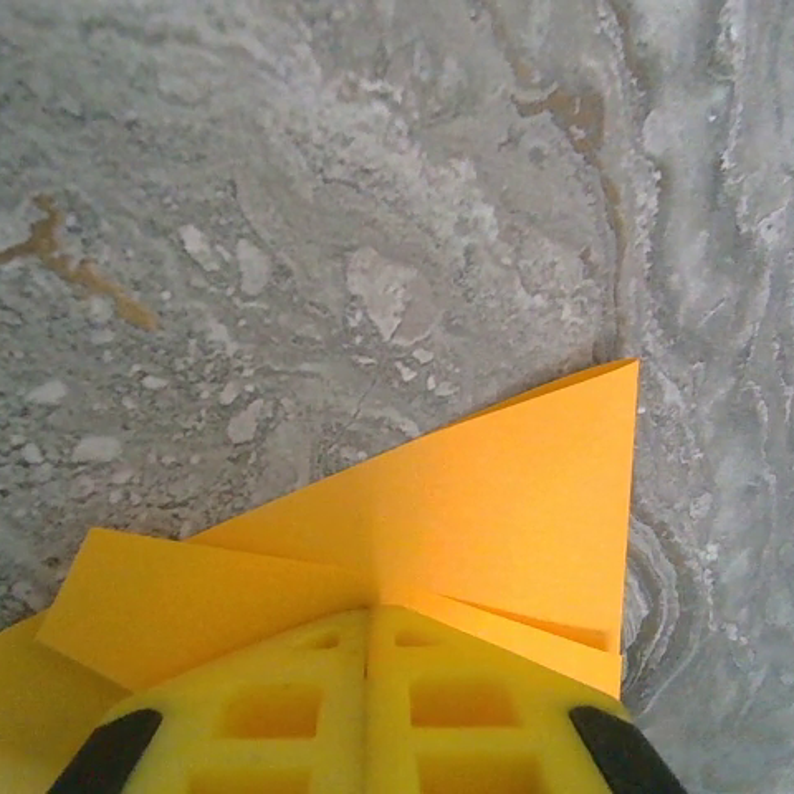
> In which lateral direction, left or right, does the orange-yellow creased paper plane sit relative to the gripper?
Looks like right.
